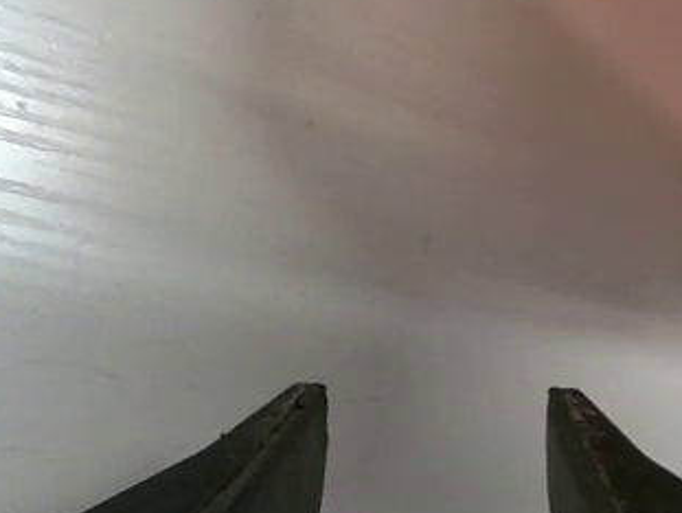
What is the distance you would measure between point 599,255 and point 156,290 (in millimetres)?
161

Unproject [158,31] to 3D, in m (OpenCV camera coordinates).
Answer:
(-0.042, -0.053, 0.216)

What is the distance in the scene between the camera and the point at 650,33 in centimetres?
20.6

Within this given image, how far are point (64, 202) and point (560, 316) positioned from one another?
0.528 feet

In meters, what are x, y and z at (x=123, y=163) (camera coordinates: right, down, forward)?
(-0.049, -0.021, 0.208)

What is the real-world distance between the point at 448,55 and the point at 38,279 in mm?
139

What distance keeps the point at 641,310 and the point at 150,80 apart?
19.2 centimetres

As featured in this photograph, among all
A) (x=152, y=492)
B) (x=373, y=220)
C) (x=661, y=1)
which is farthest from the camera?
(x=373, y=220)

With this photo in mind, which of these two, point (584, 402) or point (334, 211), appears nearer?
point (584, 402)

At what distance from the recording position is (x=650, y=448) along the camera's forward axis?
0.30 meters

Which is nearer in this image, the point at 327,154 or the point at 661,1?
the point at 661,1

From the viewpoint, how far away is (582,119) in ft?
0.98

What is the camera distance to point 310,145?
23.6 cm

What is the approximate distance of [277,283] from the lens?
226mm

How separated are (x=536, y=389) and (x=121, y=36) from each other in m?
0.16

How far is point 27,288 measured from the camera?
19.3 cm

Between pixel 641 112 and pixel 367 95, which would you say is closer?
pixel 367 95

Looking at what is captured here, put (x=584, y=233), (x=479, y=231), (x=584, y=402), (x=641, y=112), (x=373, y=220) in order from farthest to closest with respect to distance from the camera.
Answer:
(x=641, y=112)
(x=584, y=233)
(x=479, y=231)
(x=373, y=220)
(x=584, y=402)

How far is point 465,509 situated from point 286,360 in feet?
0.25

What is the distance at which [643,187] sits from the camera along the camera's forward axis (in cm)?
31.6

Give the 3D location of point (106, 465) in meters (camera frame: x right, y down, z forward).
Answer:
(-0.052, 0.047, 0.197)

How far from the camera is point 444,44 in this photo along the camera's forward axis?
26.6 centimetres

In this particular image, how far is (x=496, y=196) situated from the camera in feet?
0.89
